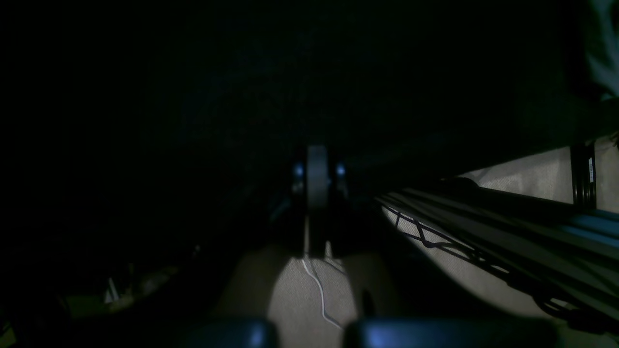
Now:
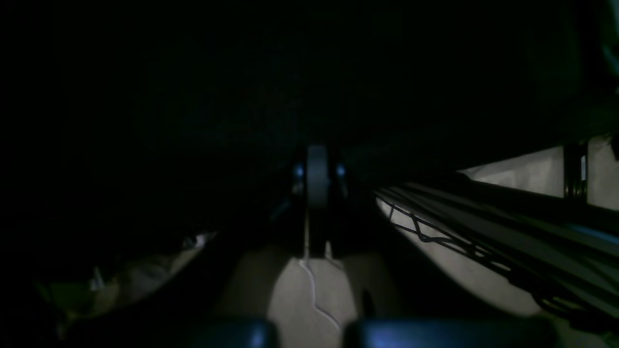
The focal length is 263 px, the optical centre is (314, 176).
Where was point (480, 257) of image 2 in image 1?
[481, 262]
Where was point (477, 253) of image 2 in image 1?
[480, 258]
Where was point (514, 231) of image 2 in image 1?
[512, 235]
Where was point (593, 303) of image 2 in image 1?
[591, 304]
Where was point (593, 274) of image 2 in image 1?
[588, 275]
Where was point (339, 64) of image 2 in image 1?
[329, 84]
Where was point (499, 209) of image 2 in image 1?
[498, 213]
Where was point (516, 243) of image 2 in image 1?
[515, 247]
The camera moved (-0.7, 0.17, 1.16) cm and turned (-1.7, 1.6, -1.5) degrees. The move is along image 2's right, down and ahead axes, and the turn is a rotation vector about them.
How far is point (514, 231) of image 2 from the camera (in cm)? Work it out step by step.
Same point in image 1: (512, 235)
Lens distortion: small
Corrected for the turn = (512, 235) rotated by (1.7, -1.6, 1.5) degrees = (498, 231)
Parallax in x = 498 - 514 = -16 px
Pixels from centre = 498 - 314 = 184 px
Depth = (focal length × move right - pixels from centre × move ahead) / parallax = (263 × (-0.7) - 184 × 1.16) / (-16) = (-184.1 - 213.44) / (-16) = -397.54 / (-16) = 24.8 cm
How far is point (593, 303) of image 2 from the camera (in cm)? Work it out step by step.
Same point in image 1: (591, 304)
Lens distortion: too large to triangulate
Depth ≈ 19.6 cm
